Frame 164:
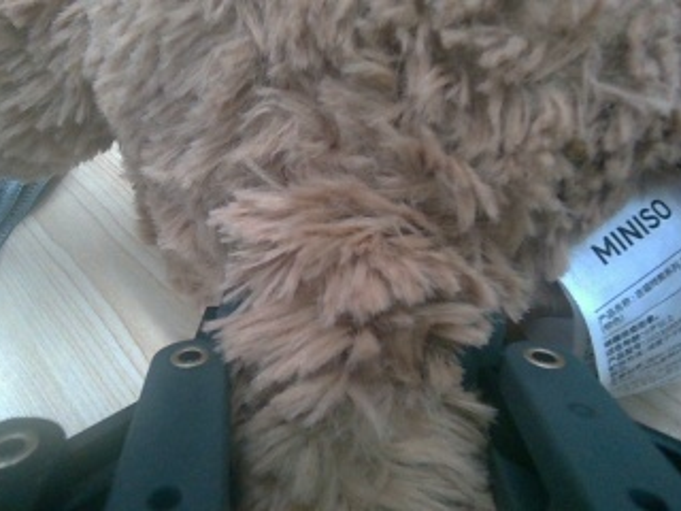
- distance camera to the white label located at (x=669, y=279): 8.5 cm.
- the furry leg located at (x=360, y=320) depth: 6.8 cm.
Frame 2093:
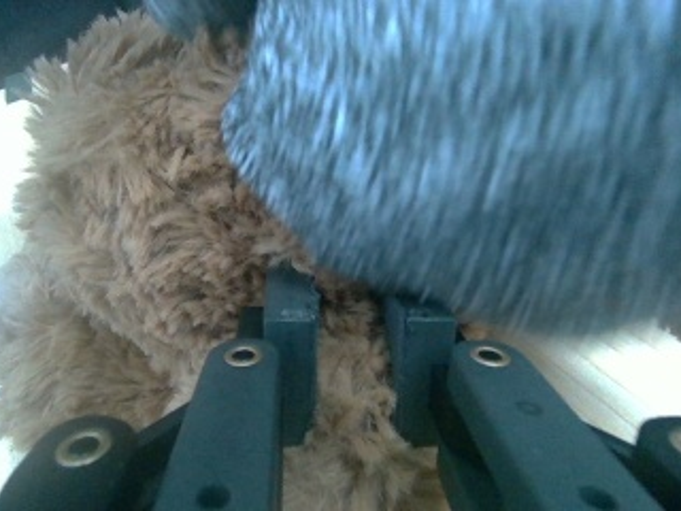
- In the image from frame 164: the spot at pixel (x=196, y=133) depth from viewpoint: 7.8 cm.
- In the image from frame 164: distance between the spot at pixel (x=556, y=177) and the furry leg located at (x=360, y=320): 3.6 cm.
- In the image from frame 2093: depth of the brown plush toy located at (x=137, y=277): 9.1 cm.
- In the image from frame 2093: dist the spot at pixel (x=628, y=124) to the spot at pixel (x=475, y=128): 2.5 cm.
